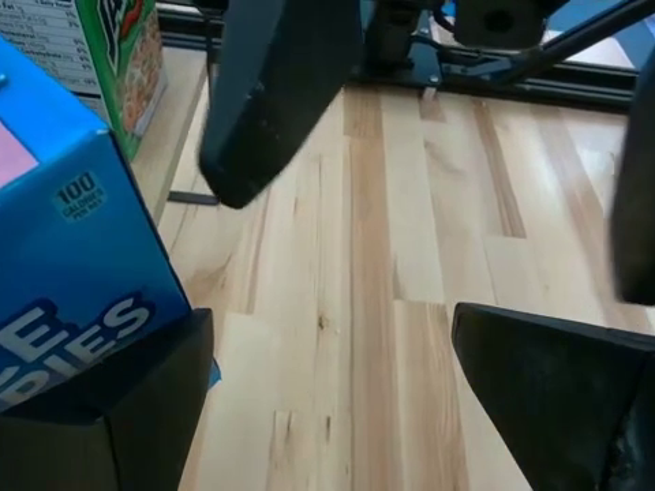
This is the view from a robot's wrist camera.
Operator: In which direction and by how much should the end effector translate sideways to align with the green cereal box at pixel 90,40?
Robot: Left: 8.8cm
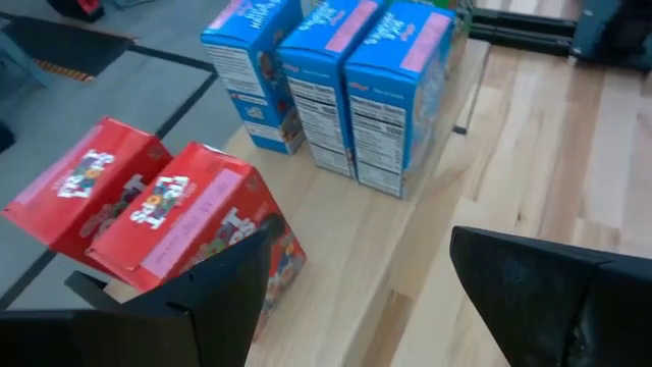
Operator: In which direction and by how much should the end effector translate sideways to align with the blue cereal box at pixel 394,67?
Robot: Right: 2.6cm
